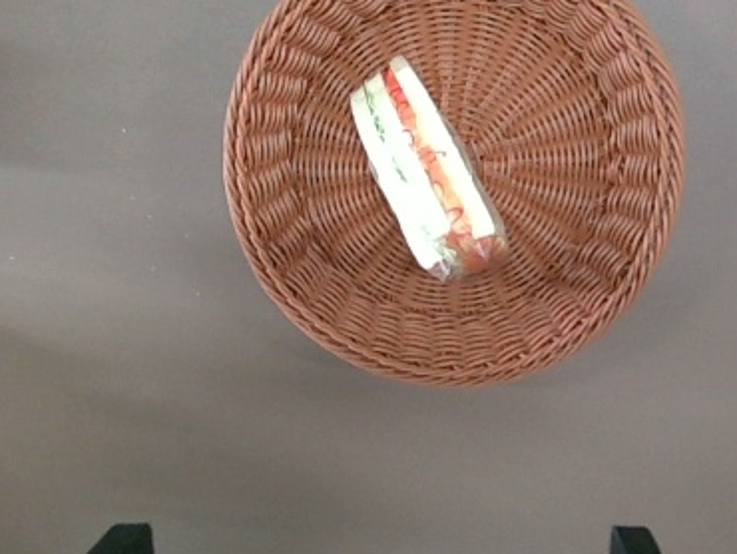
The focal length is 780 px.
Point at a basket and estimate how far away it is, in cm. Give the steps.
Location: (602, 42)
Edge pixels: (224, 154), (684, 154)
Size in the image = 684 - 224 = 460 px
Physical size ≈ 29.1 cm
Depth = focal length × physical size / size in the image = 780 × 29.1 / 460 = 49.3 cm
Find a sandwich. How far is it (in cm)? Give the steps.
Location: (423, 170)
Edge pixels: (381, 192), (459, 149)
Size in the image = √((459 - 381)² + (192 - 149)²) = 89 px
Physical size ≈ 5.3 cm
Depth = focal length × physical size / size in the image = 780 × 5.3 / 89 = 46.4 cm
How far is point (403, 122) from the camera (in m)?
0.472
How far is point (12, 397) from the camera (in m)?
0.590
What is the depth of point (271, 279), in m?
0.511
